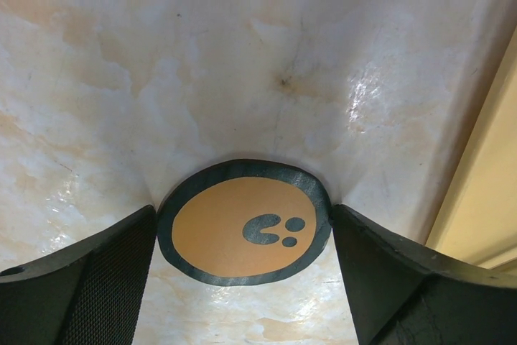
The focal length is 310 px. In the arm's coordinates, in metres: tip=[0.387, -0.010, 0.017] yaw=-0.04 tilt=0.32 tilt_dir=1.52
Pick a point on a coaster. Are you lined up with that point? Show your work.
Coaster: at (223, 233)
Going straight down, the gripper lands at: (245, 212)
Error right in the picture ≈ -0.010 m
Error up in the picture ≈ -0.013 m
Picture right, in the arm's axes = (cos(yaw), sin(yaw)) = (cos(-0.04), sin(-0.04)) = (0.999, -0.040)
Picture up, in the arm's axes = (-sin(yaw), cos(yaw)) = (0.040, 0.999)
Move = error right × picture right + error up × picture up = -0.010 × (0.999, -0.040) + (-0.013) × (0.040, 0.999) = (-0.011, -0.013) m
New position = tip + move = (0.387, -0.010) + (-0.011, -0.013) = (0.376, -0.023) m
Length of the move = √((-0.011)² + (-0.013)²) = 0.017 m
Lined up (within 0.02 m)? 0.017 < 0.02, so yes
